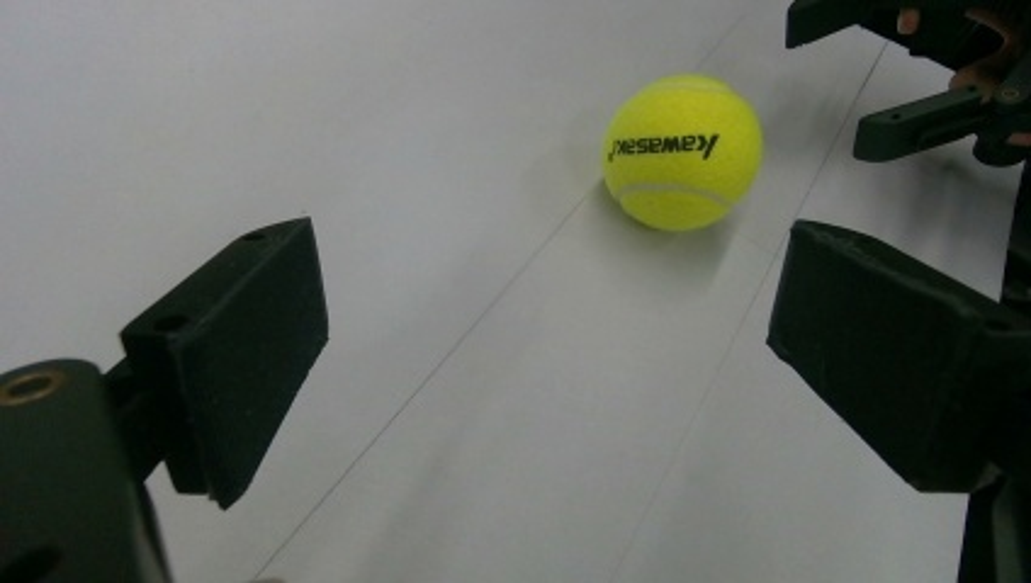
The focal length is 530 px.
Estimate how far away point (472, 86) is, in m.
0.28
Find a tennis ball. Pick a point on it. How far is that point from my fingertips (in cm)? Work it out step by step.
Where the fingertips would meet: at (538, 269), depth ≈ 10.8 cm
Tennis ball: at (682, 151), depth ≈ 20.5 cm
Forward = object depth - fingertip depth = 20.5 - 10.8 = 9.7 cm
Right of the fingertips ≈ 6.0 cm
Down from the fingertips ≈ -5.0 cm
Straight-line distance = √(forward² + right² + down²) = √(9.7² + 6.0² + (-5.0)²) = 12.5 cm
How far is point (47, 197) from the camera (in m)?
0.20
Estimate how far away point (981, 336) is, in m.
0.06
